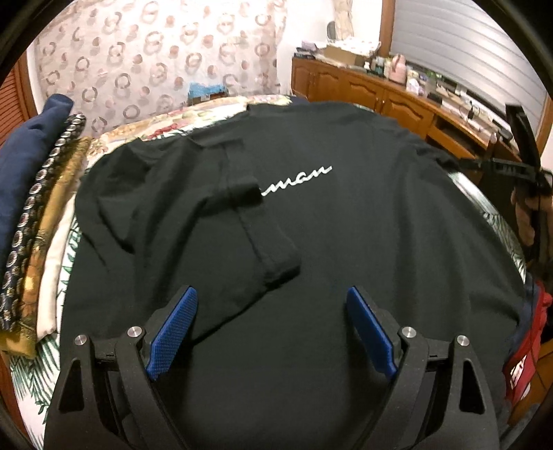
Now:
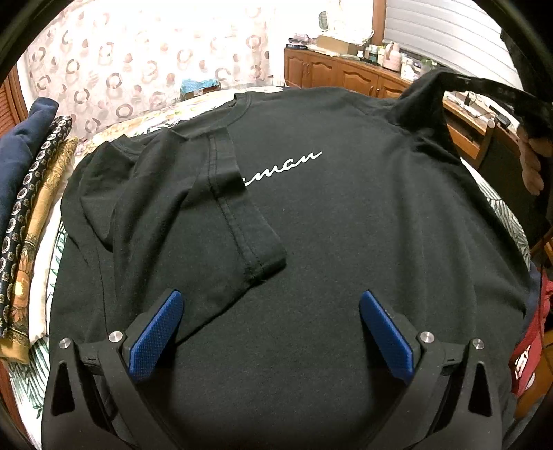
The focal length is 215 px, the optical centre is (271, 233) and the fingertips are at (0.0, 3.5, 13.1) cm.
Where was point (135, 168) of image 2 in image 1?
[154, 173]
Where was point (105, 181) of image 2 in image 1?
[122, 183]
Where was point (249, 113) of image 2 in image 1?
[263, 124]
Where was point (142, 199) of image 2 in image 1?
[163, 204]
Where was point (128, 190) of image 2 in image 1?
[150, 194]
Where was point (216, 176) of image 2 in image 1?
[235, 186]
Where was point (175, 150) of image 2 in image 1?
[193, 158]
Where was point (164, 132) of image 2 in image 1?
[182, 139]
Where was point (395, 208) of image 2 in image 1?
[398, 224]
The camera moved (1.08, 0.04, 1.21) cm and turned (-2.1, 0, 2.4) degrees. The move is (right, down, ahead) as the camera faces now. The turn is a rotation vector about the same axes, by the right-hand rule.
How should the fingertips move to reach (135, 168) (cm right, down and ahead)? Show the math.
In image 1: (154, 173)
Lens distortion: too large to triangulate
Depth ≈ 16.4 cm
Right of the camera ≈ -12.6 cm
Down from the camera ≈ -6.0 cm
Offset = (right, down, depth) - fingertips = (-12.6, -6.0, 16.4) - (0.0, 3.5, 13.1) = (-12.6, -9.5, 3.3) cm
Would the fingertips close on that exact spot? no
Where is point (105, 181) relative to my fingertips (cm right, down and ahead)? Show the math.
In image 1: (122, 183)
Lens distortion: too large to triangulate
Depth ≈ 15.3 cm
Right of the camera ≈ -15.6 cm
Down from the camera ≈ -4.8 cm
Offset = (right, down, depth) - fingertips = (-15.6, -4.8, 15.3) - (0.0, 3.5, 13.1) = (-15.6, -8.3, 2.2) cm
Would the fingertips close on that exact spot? no
